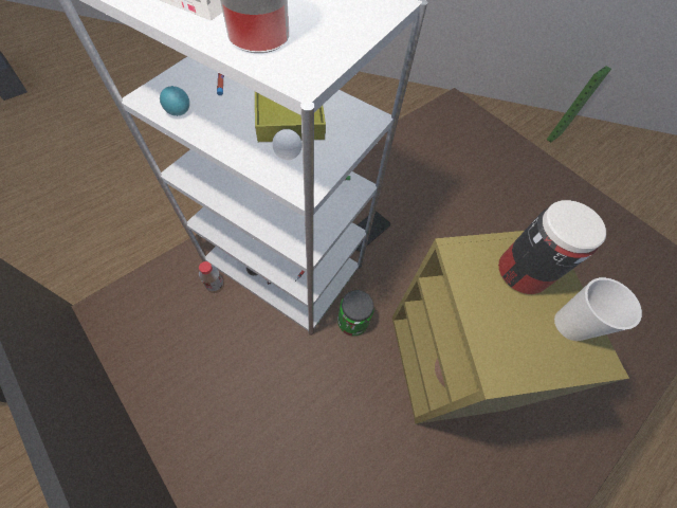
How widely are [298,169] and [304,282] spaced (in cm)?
35.0

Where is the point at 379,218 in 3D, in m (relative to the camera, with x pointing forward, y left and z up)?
(1.153, -0.129, 0.112)

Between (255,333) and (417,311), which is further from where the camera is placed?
(255,333)

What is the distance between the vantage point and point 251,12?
34.3cm

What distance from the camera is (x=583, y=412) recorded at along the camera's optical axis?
0.91 meters

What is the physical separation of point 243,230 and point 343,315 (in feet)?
1.10

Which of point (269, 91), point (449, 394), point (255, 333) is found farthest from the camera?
point (255, 333)

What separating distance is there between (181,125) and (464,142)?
109.0 cm

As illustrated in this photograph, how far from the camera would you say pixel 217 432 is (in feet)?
2.75

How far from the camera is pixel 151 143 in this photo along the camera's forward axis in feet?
8.28

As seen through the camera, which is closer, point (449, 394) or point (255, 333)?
point (449, 394)

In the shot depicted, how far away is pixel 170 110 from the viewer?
550 millimetres

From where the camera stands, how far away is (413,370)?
92.1 centimetres

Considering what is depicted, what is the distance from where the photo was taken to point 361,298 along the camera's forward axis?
0.89m

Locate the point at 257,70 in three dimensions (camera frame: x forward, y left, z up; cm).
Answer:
(36.8, 8.2, 18.5)

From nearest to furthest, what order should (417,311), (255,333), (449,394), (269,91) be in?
(269,91) < (449,394) < (417,311) < (255,333)

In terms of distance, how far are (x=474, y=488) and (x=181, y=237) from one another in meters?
1.94

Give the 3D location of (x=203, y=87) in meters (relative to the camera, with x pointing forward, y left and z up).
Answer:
(0.612, 0.227, 0.280)

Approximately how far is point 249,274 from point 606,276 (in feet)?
3.51

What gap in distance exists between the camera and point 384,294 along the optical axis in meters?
1.03

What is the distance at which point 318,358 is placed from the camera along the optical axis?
936 mm

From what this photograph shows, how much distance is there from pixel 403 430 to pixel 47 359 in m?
0.75
